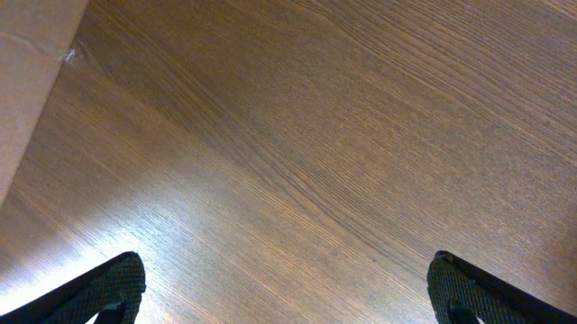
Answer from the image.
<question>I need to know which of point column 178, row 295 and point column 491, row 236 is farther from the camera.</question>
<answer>Point column 178, row 295.</answer>
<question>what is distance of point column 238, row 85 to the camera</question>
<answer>31.6 cm.</answer>
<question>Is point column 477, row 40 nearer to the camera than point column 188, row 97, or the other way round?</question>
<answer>Point column 477, row 40.</answer>
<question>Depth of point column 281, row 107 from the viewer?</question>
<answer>30.9 cm.</answer>
